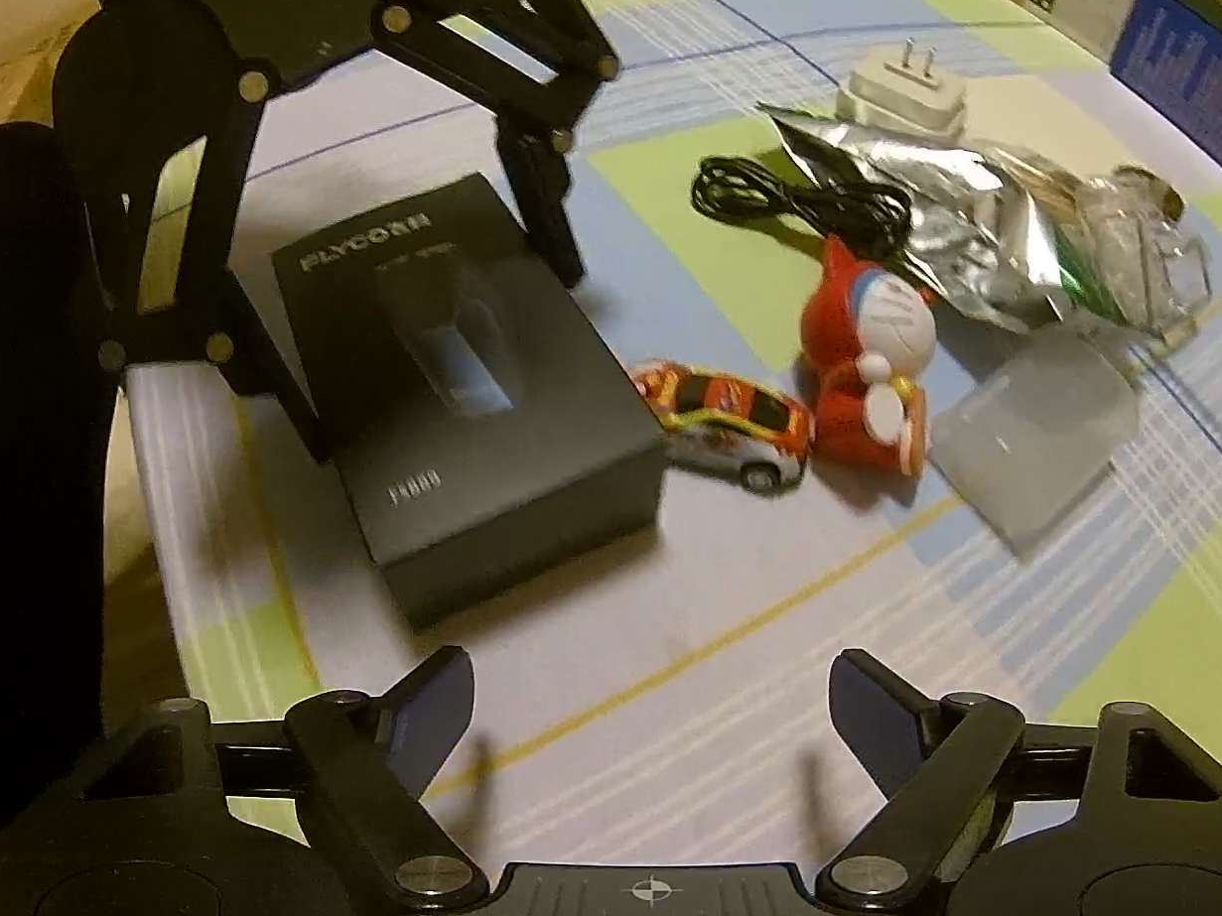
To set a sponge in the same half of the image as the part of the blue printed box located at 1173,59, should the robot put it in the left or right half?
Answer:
right
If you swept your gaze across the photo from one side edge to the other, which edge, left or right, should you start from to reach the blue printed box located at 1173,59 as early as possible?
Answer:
right
